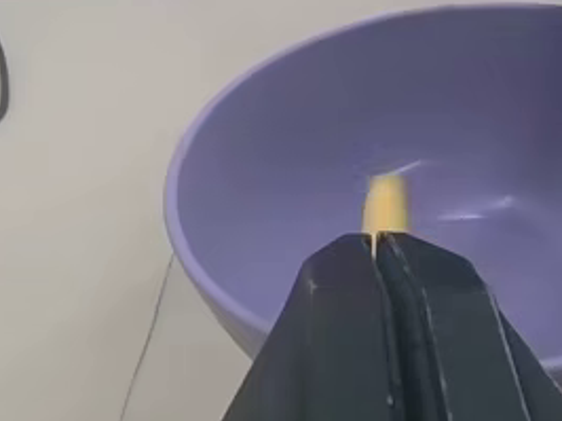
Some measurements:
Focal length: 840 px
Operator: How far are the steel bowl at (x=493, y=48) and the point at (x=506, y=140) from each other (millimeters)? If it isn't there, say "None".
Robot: None
